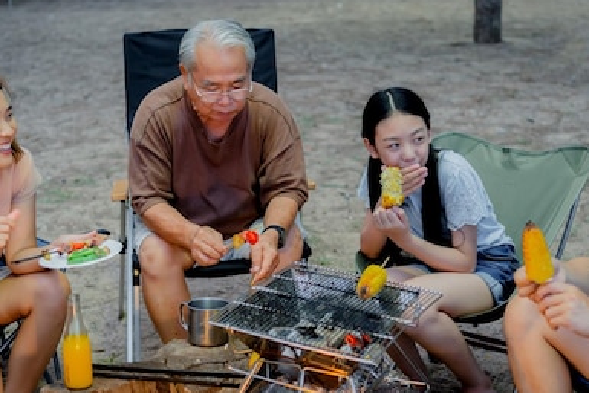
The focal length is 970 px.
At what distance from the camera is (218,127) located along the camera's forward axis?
12.1 feet

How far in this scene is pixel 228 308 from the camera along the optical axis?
2819 mm

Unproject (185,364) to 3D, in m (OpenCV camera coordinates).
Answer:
(-0.33, 0.52, 3.00)

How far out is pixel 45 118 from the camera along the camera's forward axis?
8.12 m

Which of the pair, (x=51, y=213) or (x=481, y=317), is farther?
(x=51, y=213)

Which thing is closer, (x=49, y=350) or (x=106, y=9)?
(x=49, y=350)

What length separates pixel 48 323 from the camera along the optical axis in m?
3.27

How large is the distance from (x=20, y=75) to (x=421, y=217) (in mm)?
7461

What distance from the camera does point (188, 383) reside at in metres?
2.79

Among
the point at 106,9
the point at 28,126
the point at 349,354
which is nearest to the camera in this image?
the point at 349,354

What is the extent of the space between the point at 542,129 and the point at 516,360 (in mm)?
4886

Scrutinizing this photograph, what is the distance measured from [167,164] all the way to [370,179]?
0.80 meters

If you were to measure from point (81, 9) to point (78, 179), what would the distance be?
9.40m

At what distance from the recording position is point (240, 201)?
3.81 meters

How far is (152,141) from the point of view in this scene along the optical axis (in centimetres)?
370

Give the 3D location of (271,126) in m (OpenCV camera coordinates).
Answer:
(-0.09, -0.27, 3.79)

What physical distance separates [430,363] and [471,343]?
21 cm

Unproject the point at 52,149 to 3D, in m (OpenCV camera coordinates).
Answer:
(-1.76, -0.35, 7.14)

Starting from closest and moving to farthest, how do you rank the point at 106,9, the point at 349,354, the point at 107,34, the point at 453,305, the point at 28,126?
the point at 349,354 → the point at 453,305 → the point at 28,126 → the point at 107,34 → the point at 106,9

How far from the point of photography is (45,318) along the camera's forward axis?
10.7 feet

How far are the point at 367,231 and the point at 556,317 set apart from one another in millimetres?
1122

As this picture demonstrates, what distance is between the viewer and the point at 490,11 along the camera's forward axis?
1128cm

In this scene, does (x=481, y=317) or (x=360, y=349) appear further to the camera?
(x=481, y=317)
